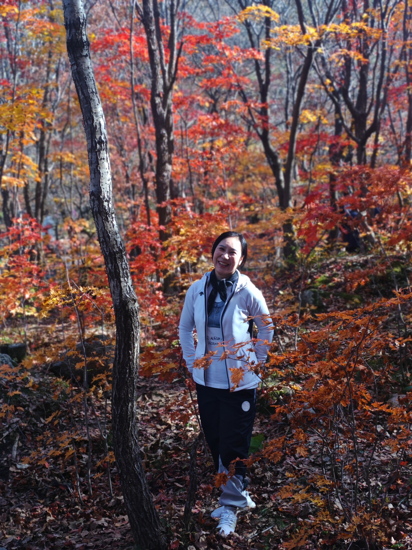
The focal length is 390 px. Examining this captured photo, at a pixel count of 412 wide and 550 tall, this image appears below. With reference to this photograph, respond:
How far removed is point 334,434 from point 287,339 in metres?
2.74

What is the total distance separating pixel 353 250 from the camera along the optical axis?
33.0ft

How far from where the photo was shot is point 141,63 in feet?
44.8

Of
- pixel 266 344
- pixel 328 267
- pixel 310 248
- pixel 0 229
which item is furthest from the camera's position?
pixel 0 229

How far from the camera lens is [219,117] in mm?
13172

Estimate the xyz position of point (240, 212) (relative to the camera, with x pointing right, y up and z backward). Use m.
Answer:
(1.38, 2.49, -15.34)

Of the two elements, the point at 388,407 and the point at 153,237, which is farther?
the point at 153,237

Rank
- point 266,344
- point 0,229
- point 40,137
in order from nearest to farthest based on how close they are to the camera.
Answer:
1. point 266,344
2. point 40,137
3. point 0,229

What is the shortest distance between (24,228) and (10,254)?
2234 mm

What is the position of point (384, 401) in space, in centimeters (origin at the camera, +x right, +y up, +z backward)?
(175, -123, -377)

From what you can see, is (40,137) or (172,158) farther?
(40,137)

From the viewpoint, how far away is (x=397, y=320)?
14.9ft

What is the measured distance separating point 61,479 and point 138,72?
536 inches

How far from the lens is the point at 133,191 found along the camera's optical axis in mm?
17047

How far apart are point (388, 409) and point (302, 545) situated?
99 centimetres

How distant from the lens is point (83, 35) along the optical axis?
2402mm

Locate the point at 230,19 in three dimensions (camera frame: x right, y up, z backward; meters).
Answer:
(0.71, 7.23, -10.88)

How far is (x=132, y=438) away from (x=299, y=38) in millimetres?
7995

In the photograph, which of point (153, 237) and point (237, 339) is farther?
point (153, 237)

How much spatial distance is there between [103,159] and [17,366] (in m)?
3.52

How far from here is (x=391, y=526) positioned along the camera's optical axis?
2299 mm

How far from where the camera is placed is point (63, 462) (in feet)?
12.7

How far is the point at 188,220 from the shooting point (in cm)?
850
